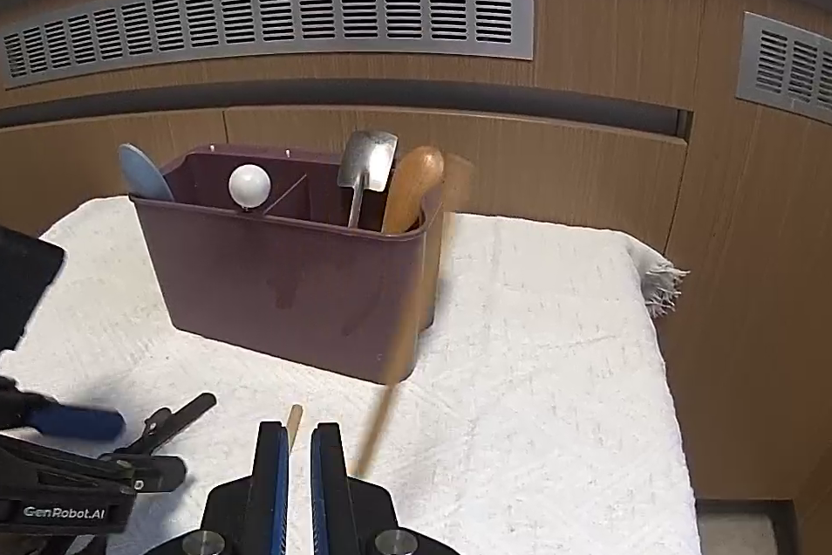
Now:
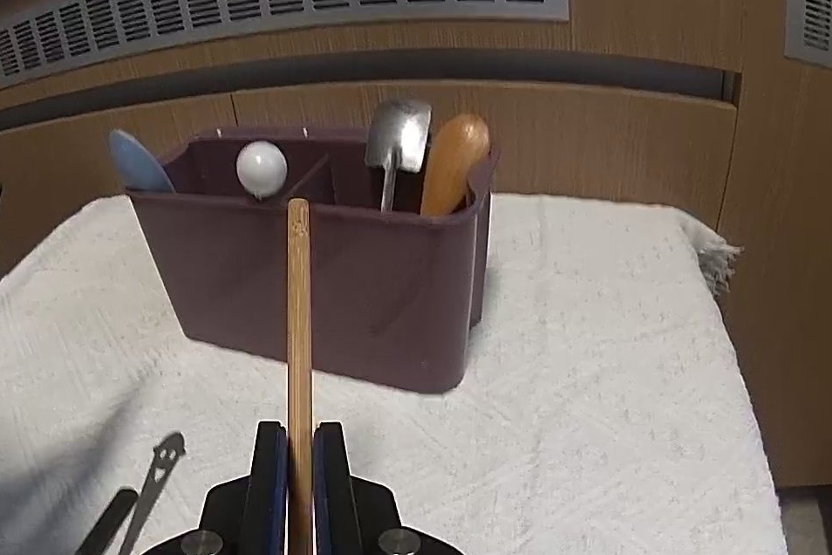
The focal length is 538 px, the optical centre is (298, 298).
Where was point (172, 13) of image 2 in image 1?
[173, 32]
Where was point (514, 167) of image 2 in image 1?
[475, 189]
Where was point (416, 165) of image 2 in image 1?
[380, 187]
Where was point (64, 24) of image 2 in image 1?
[72, 34]
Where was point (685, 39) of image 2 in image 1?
[640, 80]
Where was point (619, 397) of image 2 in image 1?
[549, 394]
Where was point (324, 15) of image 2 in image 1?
[312, 43]
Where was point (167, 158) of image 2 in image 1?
[166, 168]
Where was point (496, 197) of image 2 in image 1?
[457, 216]
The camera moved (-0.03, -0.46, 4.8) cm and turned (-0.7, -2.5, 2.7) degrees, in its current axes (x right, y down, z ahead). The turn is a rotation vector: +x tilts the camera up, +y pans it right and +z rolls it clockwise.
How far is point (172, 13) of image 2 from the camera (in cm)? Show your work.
Match in image 1: (173, 32)
Lens distortion: too large to triangulate
Depth ≈ 42.2 cm
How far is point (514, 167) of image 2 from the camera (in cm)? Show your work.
Match in image 1: (475, 189)
Lens distortion: too large to triangulate
Depth ≈ 41.2 cm
